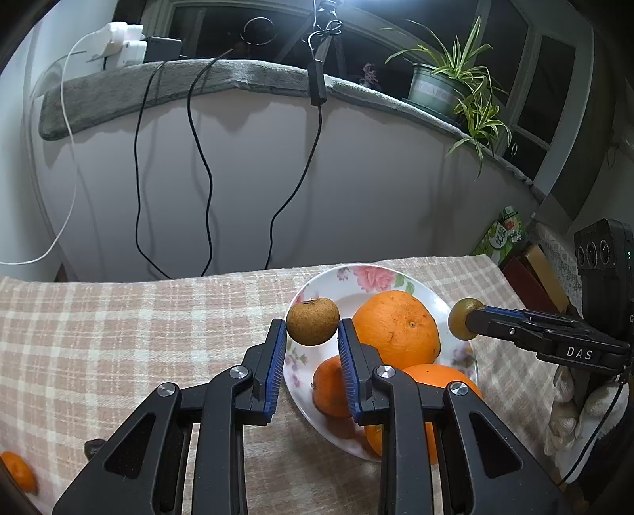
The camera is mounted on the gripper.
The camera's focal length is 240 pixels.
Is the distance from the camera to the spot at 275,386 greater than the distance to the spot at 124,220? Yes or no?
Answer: No
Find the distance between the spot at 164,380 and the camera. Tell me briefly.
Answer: Approximately 138 millimetres.
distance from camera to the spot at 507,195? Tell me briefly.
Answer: Maybe 590 millimetres.
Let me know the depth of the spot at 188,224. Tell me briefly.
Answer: Maybe 363 millimetres.
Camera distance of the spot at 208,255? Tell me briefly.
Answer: About 421 millimetres from the camera.
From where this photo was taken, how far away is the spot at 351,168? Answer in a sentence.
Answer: It's 391 millimetres away.
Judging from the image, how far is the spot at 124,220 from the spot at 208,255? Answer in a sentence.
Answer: My estimate is 171 millimetres.
